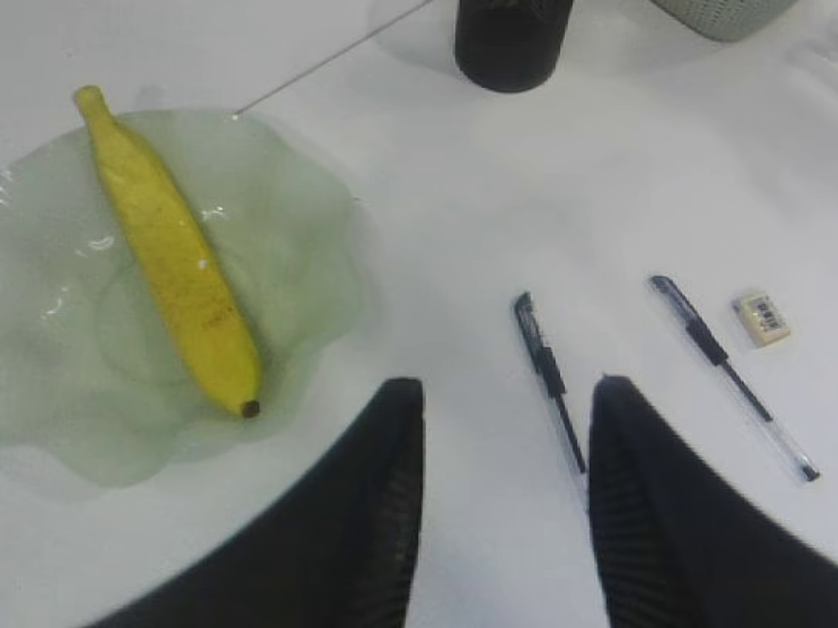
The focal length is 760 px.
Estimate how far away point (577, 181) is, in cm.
53.0
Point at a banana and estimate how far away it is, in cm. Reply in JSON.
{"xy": [193, 297], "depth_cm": 41.7}
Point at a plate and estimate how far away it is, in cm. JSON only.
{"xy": [97, 389], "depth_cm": 42.4}
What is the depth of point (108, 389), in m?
0.424
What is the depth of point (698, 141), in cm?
55.9
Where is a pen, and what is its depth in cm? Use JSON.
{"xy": [698, 330], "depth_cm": 47.7}
